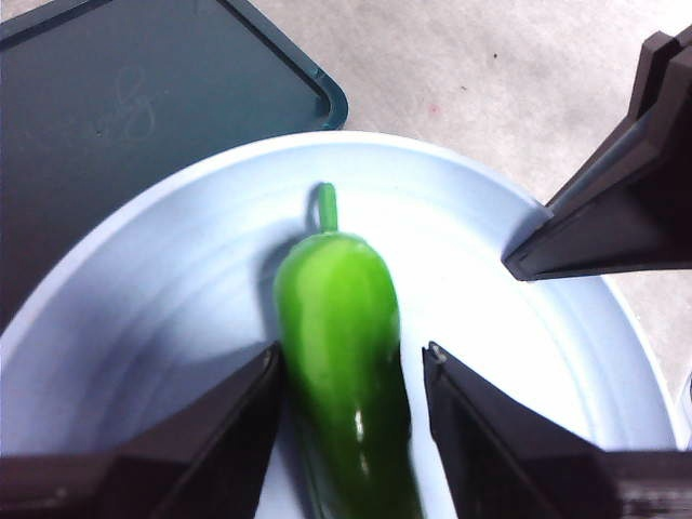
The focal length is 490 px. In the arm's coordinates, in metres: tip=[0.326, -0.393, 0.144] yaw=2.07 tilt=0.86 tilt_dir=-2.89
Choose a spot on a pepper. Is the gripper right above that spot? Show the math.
Pepper: pixel (341, 324)
Spot straight below the gripper: (353, 359)
Error right in the image ~ -0.007 m
Error up in the image ~ 0.004 m
Image right, in the arm's axes = (cos(yaw), sin(yaw)) = (cos(2.07), sin(2.07)) = (-0.479, 0.878)
Image up, in the arm's axes = (-sin(yaw), cos(yaw)) = (-0.878, -0.479)
Move = error right * image right + error up * image up = -0.007 * (-0.479, 0.878) + 0.004 * (-0.878, -0.479) = (0.000, -0.008) m
New position = tip + move = (0.326, -0.393) + (0.000, -0.008) = (0.326, -0.401) m
Length of the move = sqrt(0.000**2 + (-0.008)**2) = 0.008 m
Lined up (within 0.02 m)? 0.008 < 0.02, so yes
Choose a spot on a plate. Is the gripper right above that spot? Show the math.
Plate: pixel (162, 303)
Spot straight below the gripper: (353, 359)
Error right in the image ~ -0.051 m
Error up in the image ~ 0.015 m
Image right, in the arm's axes = (cos(yaw), sin(yaw)) = (cos(2.07), sin(2.07)) = (-0.479, 0.878)
Image up, in the arm's axes = (-sin(yaw), cos(yaw)) = (-0.878, -0.479)
Move = error right * image right + error up * image up = -0.051 * (-0.479, 0.878) + 0.015 * (-0.878, -0.479) = (0.011, -0.052) m
New position = tip + move = (0.326, -0.393) + (0.011, -0.052) = (0.337, -0.445) m
Length of the move = sqrt(0.011**2 + (-0.052)**2) = 0.053 m
Lined up (within 0.02 m)? 0.053 >= 0.02, so no
